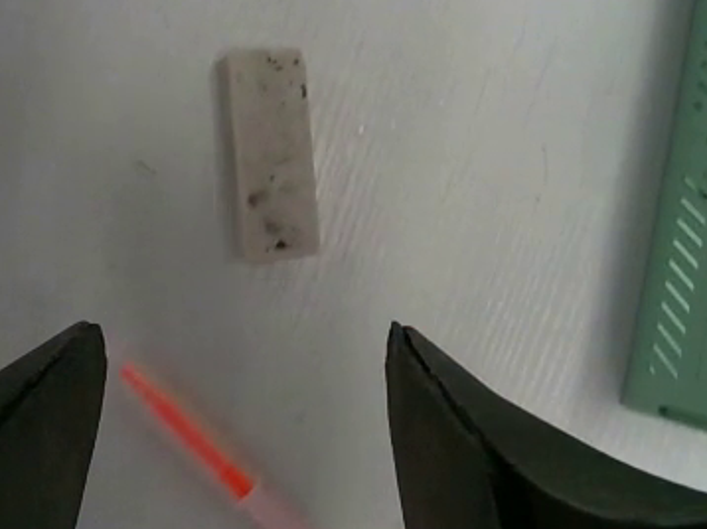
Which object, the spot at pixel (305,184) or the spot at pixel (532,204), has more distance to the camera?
spot at pixel (532,204)

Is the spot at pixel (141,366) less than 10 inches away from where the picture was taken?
Yes

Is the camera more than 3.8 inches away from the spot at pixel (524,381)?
Yes

